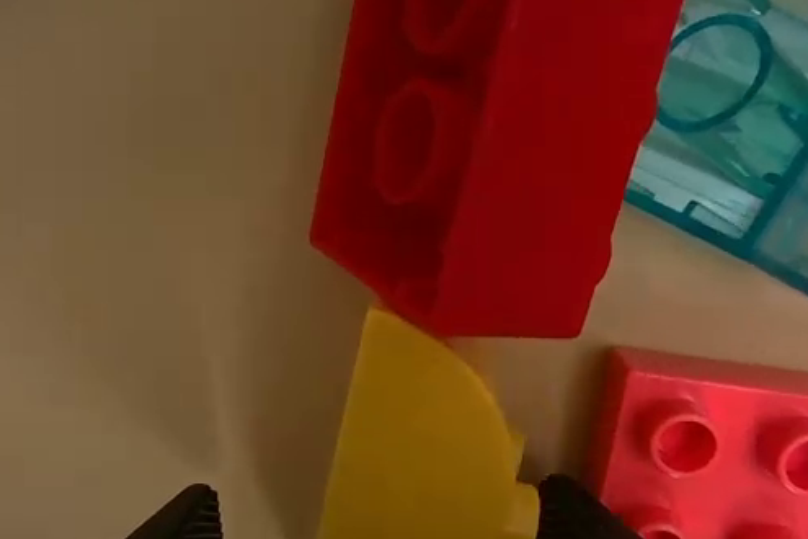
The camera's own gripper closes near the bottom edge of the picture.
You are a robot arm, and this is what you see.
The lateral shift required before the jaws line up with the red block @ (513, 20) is 1.1 centimeters to the right.
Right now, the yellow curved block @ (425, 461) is 2.3 centimeters from the gripper tips.
